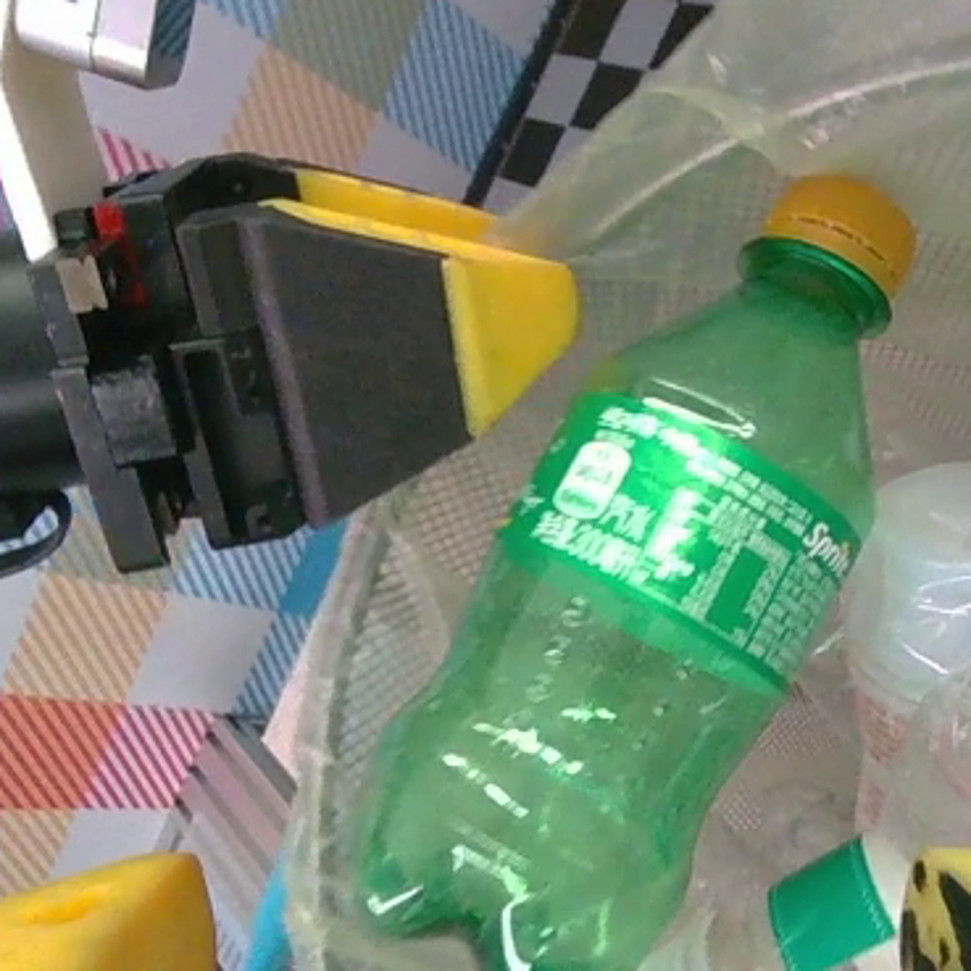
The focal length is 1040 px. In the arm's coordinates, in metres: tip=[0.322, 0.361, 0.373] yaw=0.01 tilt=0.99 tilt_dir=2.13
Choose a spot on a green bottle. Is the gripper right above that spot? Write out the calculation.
Green bottle: pixel (656, 646)
Going straight down, the gripper lands at: (898, 889)
Error right in the image: about -0.027 m
Error up in the image: about 0.038 m
Image right, in the arm's axes = (cos(yaw), sin(yaw)) = (cos(0.01), sin(0.01)) = (1.000, 0.010)
Image up, in the arm's axes = (-sin(yaw), cos(yaw)) = (-0.010, 1.000)
Move = error right * image right + error up * image up = -0.027 * (1.000, 0.010) + 0.038 * (-0.010, 1.000) = (-0.027, 0.038) m
Target = tip + move = (0.322, 0.361) + (-0.027, 0.038) = (0.295, 0.399) m
Length of the move = sqrt((-0.027)^2 + 0.038^2) = 0.047 m
Lined up (within 0.02 m)? 0.047 >= 0.02, so no
